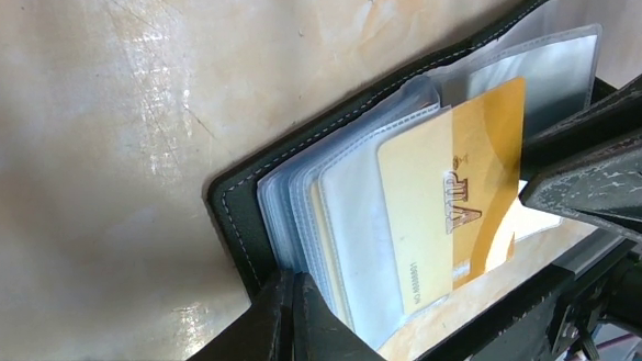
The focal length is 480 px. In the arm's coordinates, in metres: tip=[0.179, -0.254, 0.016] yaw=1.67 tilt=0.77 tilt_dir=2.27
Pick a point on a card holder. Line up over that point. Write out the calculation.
Card holder: pixel (232, 201)
Where the gripper would land: (278, 276)
Offset right in the image ≈ -0.019 m
Offset up in the image ≈ 0.033 m
Image right, in the arm's axes = (cos(yaw), sin(yaw)) = (cos(1.67), sin(1.67)) = (-0.099, 0.995)
Image up, in the arm's axes = (-sin(yaw), cos(yaw)) = (-0.995, -0.099)
Move = offset right * image right + offset up * image up = -0.019 * (-0.099, 0.995) + 0.033 * (-0.995, -0.099) = (-0.031, -0.022) m
Goal = tip + move = (0.179, -0.254) + (-0.031, -0.022) = (0.148, -0.276) m
Distance to move = sqrt((-0.031)^2 + (-0.022)^2) = 0.038 m
Already lined up (within 0.02 m)? 0.038 >= 0.02, so no
